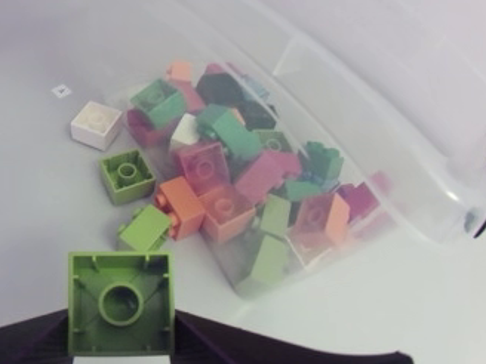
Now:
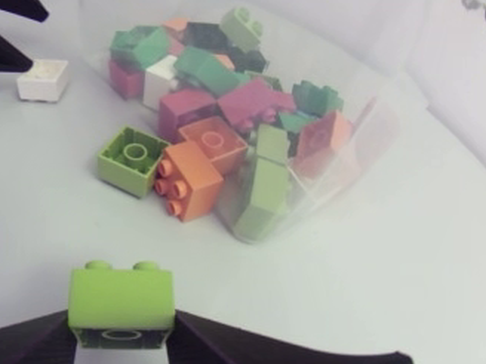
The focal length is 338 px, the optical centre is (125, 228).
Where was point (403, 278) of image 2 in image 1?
[374, 329]
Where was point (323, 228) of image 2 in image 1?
[310, 280]
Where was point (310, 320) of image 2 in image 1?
hidden
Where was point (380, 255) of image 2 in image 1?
[356, 306]
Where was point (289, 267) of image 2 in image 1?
[273, 312]
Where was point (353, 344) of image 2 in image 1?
out of view
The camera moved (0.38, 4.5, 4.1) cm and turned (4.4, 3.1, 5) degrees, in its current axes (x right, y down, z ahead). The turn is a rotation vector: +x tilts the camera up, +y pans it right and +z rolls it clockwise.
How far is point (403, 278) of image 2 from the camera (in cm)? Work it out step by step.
Same point in image 1: (374, 329)
Lens distortion: too large to triangulate
Depth ≈ 17.2 cm
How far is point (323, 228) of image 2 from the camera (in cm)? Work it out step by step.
Same point in image 1: (310, 280)
Lens distortion: too large to triangulate
Depth ≈ 19.2 cm
